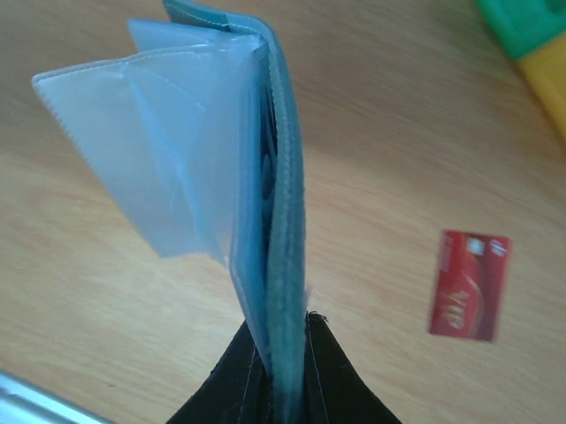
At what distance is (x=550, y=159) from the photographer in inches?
10.53

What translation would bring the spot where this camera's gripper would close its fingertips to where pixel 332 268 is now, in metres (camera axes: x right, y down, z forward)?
(0.041, 0.014, 0.182)

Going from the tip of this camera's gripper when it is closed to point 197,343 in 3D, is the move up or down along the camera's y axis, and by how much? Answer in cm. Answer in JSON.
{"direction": "down", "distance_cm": 7.6}

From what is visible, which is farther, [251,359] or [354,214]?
[354,214]

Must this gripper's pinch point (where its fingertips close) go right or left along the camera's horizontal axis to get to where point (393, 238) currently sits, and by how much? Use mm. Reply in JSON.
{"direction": "right", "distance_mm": 89}

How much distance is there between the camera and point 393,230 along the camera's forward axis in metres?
0.274

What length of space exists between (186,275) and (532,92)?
307 millimetres

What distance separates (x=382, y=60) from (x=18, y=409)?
414 mm

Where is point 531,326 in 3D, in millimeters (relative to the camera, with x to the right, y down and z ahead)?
(200, 93, 274)

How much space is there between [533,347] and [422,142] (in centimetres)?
18.7

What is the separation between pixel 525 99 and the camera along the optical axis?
10.47 inches

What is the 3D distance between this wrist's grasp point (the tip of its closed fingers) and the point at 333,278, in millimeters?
188

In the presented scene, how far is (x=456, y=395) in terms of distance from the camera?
27.8cm

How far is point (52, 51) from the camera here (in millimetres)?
277

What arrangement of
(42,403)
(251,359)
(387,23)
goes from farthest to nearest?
(42,403) → (387,23) → (251,359)

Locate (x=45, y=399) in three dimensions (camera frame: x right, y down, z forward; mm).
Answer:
(-198, 160, 290)

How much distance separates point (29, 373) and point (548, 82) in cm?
45.6

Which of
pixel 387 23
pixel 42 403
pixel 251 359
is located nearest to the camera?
pixel 251 359

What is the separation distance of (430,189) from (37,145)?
318mm

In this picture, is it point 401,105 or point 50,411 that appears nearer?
point 401,105

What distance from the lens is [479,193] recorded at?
27.0 centimetres

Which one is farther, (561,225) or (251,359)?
(561,225)

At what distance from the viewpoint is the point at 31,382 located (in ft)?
0.951

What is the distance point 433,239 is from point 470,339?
0.086 meters

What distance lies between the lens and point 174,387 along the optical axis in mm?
286

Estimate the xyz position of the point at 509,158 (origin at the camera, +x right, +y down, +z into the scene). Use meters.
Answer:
(0.179, -0.040, 0.268)

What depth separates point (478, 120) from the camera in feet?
0.879
